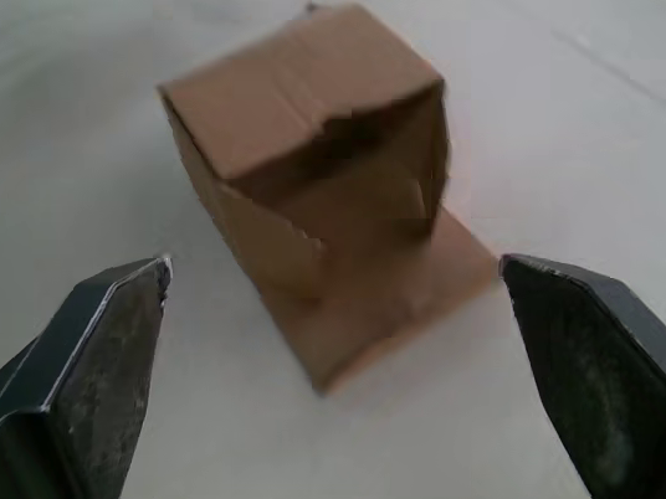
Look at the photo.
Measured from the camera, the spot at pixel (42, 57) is 12.9 in away.
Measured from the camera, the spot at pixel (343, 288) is 8.7 in away.
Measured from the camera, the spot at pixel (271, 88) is 8.0 in away.
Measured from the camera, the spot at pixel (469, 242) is 9.0 in away.
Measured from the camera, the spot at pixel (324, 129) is 7.8 in away.
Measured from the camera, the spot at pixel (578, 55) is 11.9 in away.
